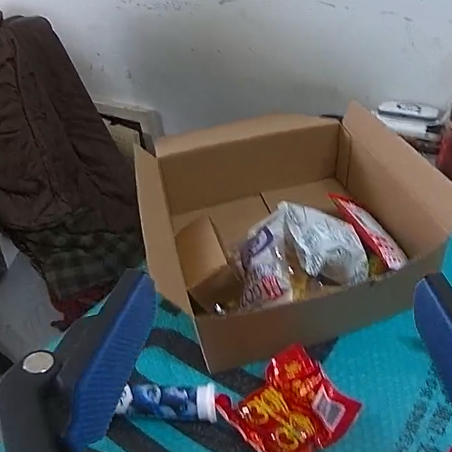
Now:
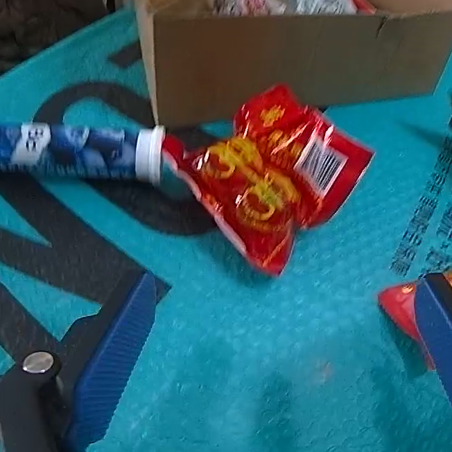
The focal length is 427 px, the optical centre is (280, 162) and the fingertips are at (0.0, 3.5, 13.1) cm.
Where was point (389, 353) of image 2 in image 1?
out of view
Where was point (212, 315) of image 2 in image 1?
out of view
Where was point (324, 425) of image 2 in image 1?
out of view
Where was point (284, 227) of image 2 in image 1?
[306, 450]
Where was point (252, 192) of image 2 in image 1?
[281, 431]
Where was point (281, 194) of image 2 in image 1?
[302, 431]
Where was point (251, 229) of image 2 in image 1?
out of view
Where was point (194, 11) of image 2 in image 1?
[224, 283]
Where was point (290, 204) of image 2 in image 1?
[309, 436]
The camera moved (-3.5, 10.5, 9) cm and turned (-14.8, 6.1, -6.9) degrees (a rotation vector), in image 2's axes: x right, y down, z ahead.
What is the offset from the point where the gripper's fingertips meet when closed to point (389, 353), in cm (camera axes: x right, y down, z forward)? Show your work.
In image 1: out of view, so can't triangulate
Depth ≈ 19.6 cm
Right of the camera ≈ 5.5 cm
Down from the camera ≈ 9.7 cm
Offset = (right, down, depth) − fingertips = (5.5, 9.7, 19.6) − (0.0, 3.5, 13.1) = (5.5, 6.2, 6.5) cm
Between the fingers? no
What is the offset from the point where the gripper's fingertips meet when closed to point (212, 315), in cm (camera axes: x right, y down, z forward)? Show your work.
In image 1: out of view, so can't triangulate
Depth ≈ 19.9 cm
Right of the camera ≈ -3.4 cm
Down from the camera ≈ 7.5 cm
Offset = (right, down, depth) − fingertips = (-3.4, 7.5, 19.9) − (0.0, 3.5, 13.1) = (-3.4, 4.0, 6.8) cm
Between the fingers? no
